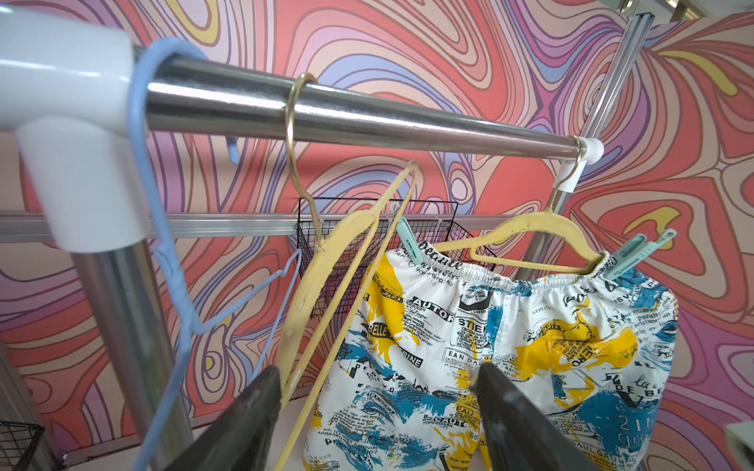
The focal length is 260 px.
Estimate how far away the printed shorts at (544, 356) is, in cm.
31.0
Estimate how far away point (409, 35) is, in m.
0.47
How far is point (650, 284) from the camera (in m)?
0.32
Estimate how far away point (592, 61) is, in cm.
64.8
